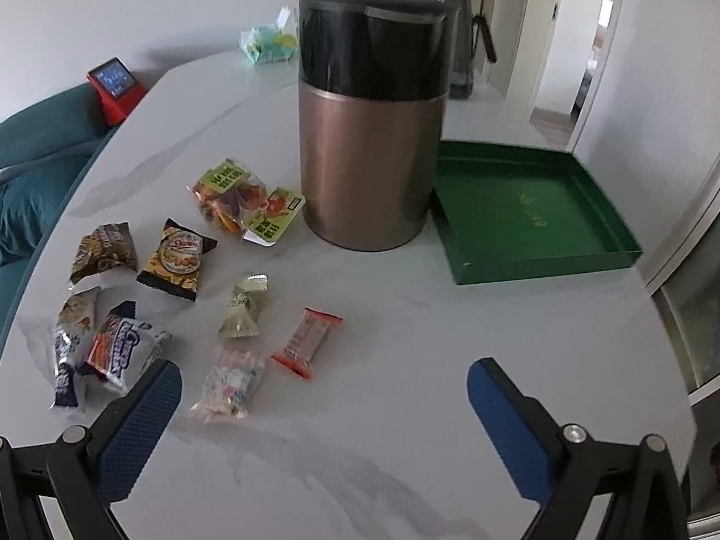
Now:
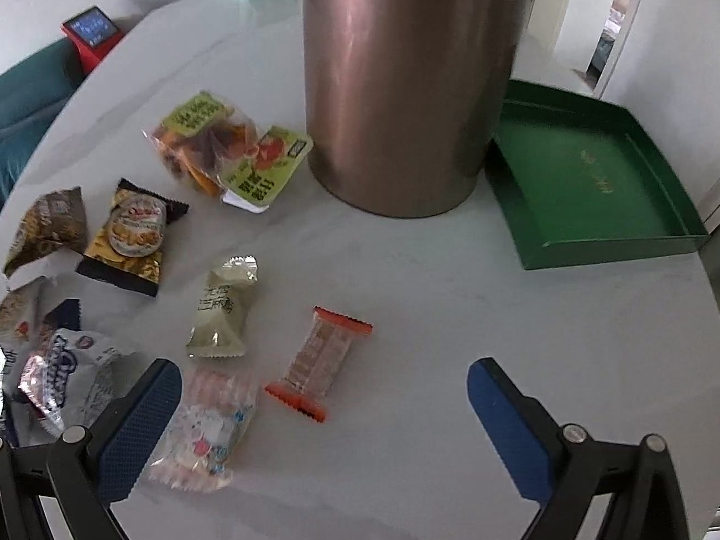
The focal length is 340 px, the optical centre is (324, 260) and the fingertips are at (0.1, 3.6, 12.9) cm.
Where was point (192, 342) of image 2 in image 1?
[222, 328]
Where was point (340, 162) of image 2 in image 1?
[324, 213]
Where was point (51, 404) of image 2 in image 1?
[116, 367]
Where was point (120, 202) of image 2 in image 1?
[168, 235]
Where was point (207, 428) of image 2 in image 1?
[231, 380]
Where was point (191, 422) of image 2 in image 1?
[220, 377]
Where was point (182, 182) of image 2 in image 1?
[212, 224]
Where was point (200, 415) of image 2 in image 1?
[227, 372]
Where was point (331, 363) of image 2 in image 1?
[314, 341]
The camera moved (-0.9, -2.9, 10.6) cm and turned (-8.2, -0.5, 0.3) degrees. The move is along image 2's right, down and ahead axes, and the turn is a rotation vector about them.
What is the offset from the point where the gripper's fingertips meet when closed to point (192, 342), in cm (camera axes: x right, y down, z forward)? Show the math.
Match in image 1: (222, 328)
Lens distortion: small
With the camera's turn undone = (222, 328) rotated by (8.2, 0.5, -0.3) degrees = (227, 279)
Disparity in y = 279 - 342 = -63 px
Pixels from centre = 279 - 260 = 19 px
Depth = (focal length × move down - pixels from centre × move ahead) / disparity = (340 × (-2.9) - 19 × 10.6) / (-63) = (-986 - 201.4) / (-63) = -1187.4 / (-63) = 18.8 cm
Right of the camera ≈ -8.0 cm
Down from the camera ≈ 4.9 cm
From the fingertips = (right, down, depth) - fingertips = (-8.0, 4.9, 18.8) - (0.1, 3.6, 12.9) = (-8.1, 1.3, 5.9) cm
Between the fingers? no
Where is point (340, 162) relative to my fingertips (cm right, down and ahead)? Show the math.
Match in image 1: (324, 213)
Lens distortion: too large to triangulate
Estimated depth ≈ 21.9 cm
Right of the camera ≈ 1.1 cm
Down from the camera ≈ -6.5 cm
From the fingertips = (right, down, depth) - fingertips = (1.1, -6.5, 21.9) - (0.1, 3.6, 12.9) = (1.0, -10.1, 9.0) cm
Between the fingers? no
